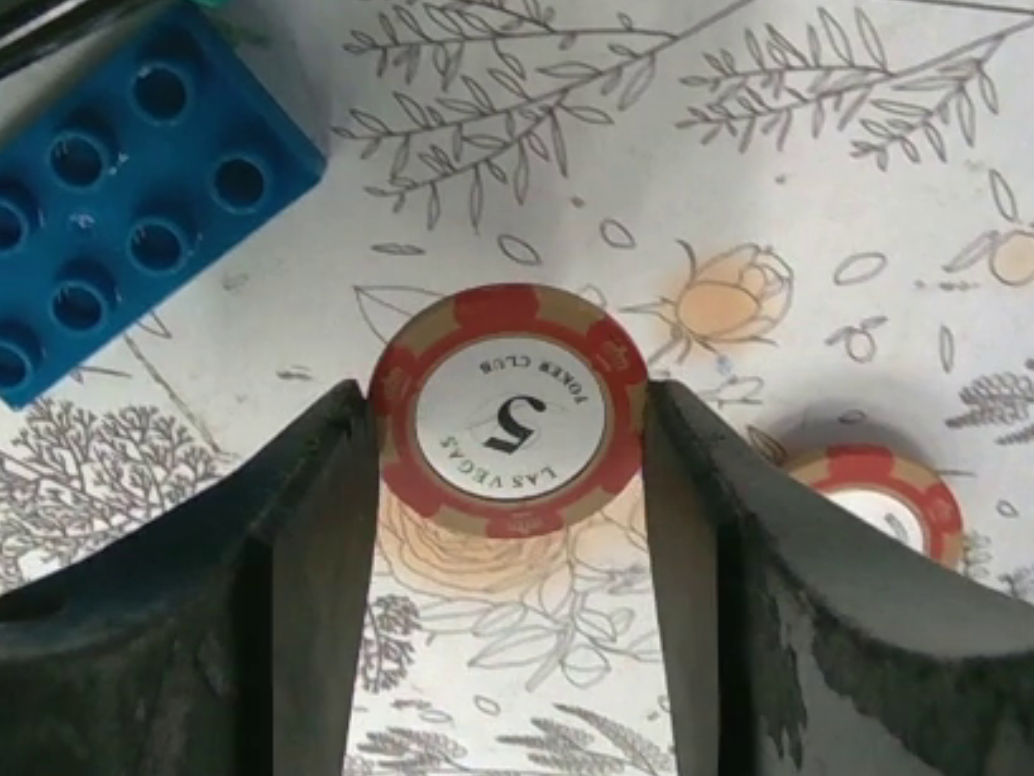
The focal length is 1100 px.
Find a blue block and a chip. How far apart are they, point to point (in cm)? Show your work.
Blue block: at (168, 157), depth ≈ 15.5 cm
Chip: at (509, 375), depth ≈ 14.5 cm
Gap across the image ≈ 5.7 cm
Depth gap = 15.5 - 14.5 = 1.0 cm
Distance = sqrt(gap across the image^2 + depth gap^2) = sqrt(5.7^2 + 1.0^2) = 5.8 cm
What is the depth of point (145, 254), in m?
0.158
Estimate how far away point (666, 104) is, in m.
0.164
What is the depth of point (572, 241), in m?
0.172
